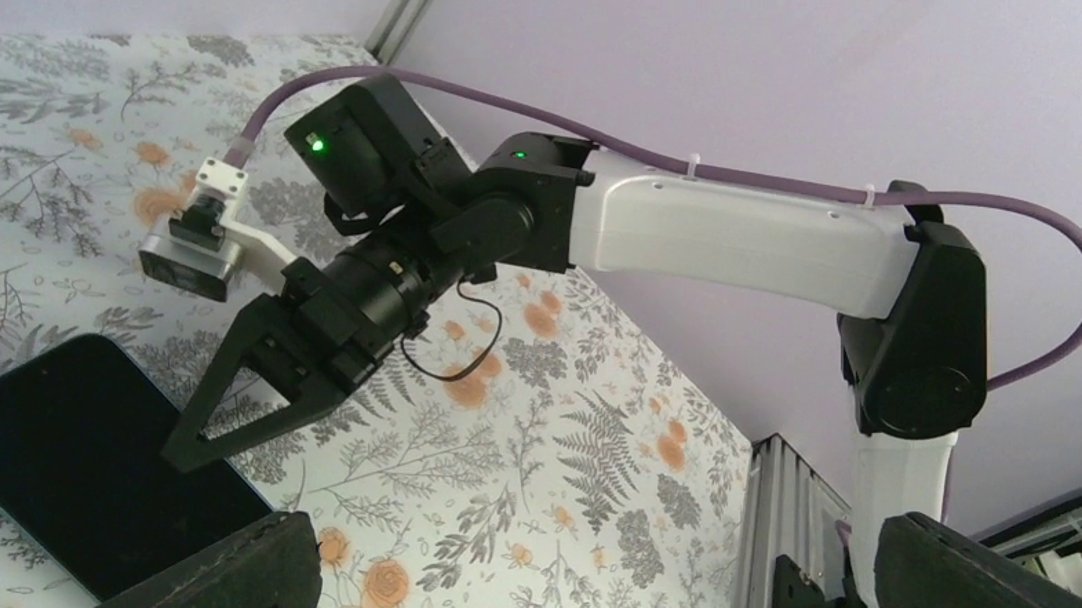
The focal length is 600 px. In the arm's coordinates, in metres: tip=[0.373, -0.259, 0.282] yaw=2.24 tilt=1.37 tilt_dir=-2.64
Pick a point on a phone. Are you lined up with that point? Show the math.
Phone: pixel (119, 516)
Spot straight below the gripper: below the image
Error right in the image ≈ -0.075 m
Error up in the image ≈ 0.102 m
Image right, in the arm's axes = (cos(yaw), sin(yaw)) = (cos(2.24), sin(2.24)) = (-0.620, 0.784)
Image up, in the arm's axes = (-sin(yaw), cos(yaw)) = (-0.784, -0.620)
Move = error right * image right + error up * image up = -0.075 * (-0.620, 0.784) + 0.102 * (-0.784, -0.620) = (-0.033, -0.122) m
Target = tip + move = (0.373, -0.259) + (-0.033, -0.122) = (0.340, -0.381) m
Distance to move = sqrt((-0.033)^2 + (-0.122)^2) = 0.126 m
Lined up (within 0.02 m)? 0.126 >= 0.02, so no
